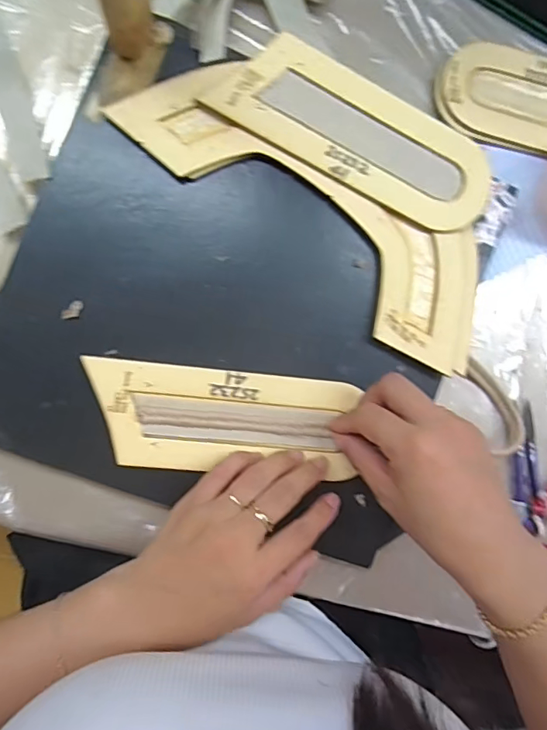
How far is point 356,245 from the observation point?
34.3 cm

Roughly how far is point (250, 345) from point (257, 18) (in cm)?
23.5

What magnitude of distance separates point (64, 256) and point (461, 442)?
0.902 feet

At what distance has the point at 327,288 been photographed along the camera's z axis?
1.128ft

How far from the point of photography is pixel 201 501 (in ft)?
1.000

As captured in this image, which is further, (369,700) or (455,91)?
(455,91)

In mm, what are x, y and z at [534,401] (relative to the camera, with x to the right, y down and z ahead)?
(206, 28, 389)

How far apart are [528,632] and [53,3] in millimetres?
495

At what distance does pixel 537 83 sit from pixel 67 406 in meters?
0.419

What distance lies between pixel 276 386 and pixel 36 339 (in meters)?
0.162

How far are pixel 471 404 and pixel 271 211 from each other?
0.693 feet

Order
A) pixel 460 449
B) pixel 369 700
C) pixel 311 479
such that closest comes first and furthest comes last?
pixel 369 700, pixel 460 449, pixel 311 479

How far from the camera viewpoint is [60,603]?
28.9cm

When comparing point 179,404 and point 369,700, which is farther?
point 179,404

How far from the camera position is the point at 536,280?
0.387m

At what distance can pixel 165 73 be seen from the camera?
0.329m

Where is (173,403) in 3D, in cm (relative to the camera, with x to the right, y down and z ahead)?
(-6.7, 2.6, 33.4)

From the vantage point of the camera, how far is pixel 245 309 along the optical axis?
33.9 centimetres

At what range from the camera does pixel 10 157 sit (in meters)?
0.337

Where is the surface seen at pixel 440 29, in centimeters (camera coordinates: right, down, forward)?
(12.6, -25.4, 37.3)

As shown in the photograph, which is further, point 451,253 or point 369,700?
point 451,253

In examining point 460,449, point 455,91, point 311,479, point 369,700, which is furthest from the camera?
point 455,91

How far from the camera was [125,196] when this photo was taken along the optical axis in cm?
32.9
